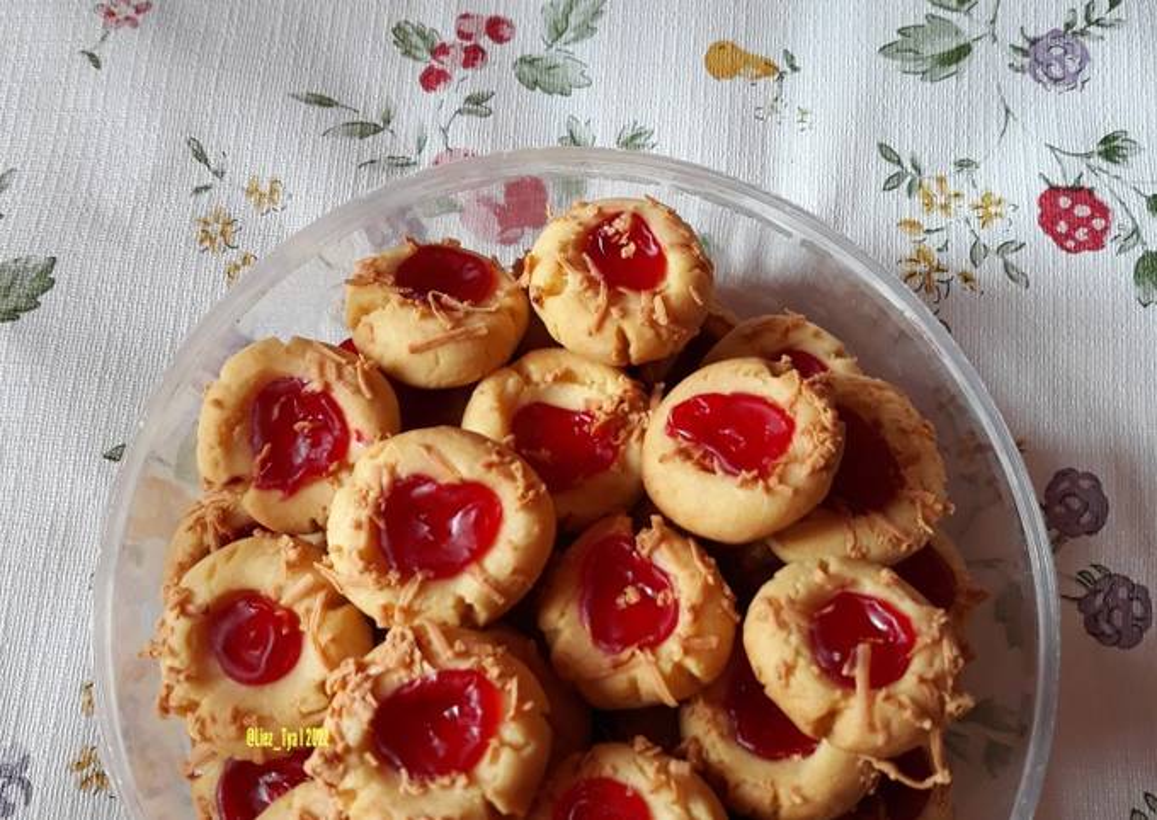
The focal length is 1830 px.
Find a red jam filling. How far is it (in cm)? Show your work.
Location: (438, 723)
Endpoints: (376, 749), (501, 694)
Size in pixels = √((501 − 376)² + (749 − 694)²) = 137 px
Actual size ≈ 2.1 cm
Distance from the camera = focal length × actual size ÷ size in pixels = 1830 × 2.1 ÷ 137 = 28.1 cm
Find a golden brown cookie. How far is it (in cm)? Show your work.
Location: (439, 529)
Endpoints: (329, 548), (553, 511)
Size in pixels = √((553 − 329)² + (548 − 511)²) = 227 px
Actual size ≈ 3.7 cm
Distance from the camera = focal length × actual size ÷ size in pixels = 1830 × 3.7 ÷ 227 = 29.8 cm
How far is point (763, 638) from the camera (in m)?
0.289
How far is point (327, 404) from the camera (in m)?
0.310
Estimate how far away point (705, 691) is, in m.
0.302
